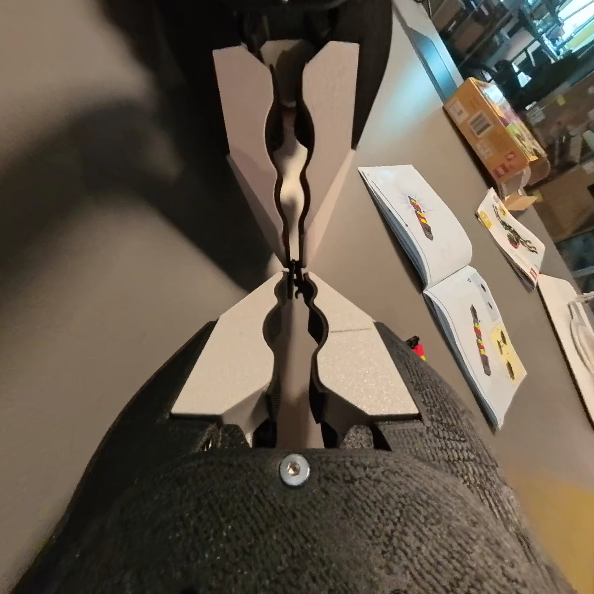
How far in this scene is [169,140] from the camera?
153 mm

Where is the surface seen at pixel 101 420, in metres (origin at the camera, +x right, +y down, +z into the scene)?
(-0.079, 0.050, 0.100)

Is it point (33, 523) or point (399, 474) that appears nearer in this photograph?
point (399, 474)

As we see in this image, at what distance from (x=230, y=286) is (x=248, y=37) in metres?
0.114

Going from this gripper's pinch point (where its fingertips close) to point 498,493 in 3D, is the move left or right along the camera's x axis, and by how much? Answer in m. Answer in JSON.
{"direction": "right", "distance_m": 0.041}

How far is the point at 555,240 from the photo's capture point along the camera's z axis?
206.6 centimetres

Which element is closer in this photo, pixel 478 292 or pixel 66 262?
pixel 66 262

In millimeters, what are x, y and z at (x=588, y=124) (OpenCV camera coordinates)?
(3020, -1786, 2581)

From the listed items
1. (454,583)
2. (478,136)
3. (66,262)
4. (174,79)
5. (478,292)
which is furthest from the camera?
(478,136)

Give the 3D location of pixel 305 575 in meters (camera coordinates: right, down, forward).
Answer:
(0.001, 0.043, 0.038)

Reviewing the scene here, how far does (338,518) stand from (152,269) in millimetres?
127

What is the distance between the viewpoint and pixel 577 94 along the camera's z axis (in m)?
2.544

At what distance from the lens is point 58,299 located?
0.344 ft

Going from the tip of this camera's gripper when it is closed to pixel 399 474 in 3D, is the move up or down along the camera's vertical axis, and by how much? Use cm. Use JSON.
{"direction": "down", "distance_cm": 4.9}

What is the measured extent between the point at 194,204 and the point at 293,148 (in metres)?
0.106

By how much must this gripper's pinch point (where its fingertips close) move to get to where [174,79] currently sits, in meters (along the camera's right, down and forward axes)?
(-0.083, -0.134, 0.015)

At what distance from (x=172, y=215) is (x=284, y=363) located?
105mm

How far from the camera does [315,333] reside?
10.8 centimetres

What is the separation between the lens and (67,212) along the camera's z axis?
0.381ft

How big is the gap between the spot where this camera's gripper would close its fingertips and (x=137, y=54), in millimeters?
175

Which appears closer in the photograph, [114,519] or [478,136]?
[114,519]

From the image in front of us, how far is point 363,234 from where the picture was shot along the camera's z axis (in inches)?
8.48

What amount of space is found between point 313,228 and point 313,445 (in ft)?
0.392

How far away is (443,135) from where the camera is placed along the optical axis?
1.231ft

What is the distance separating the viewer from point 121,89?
0.484ft

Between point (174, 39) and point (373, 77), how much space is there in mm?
88

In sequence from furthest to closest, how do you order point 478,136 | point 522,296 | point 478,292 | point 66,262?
point 478,136 > point 522,296 > point 478,292 > point 66,262
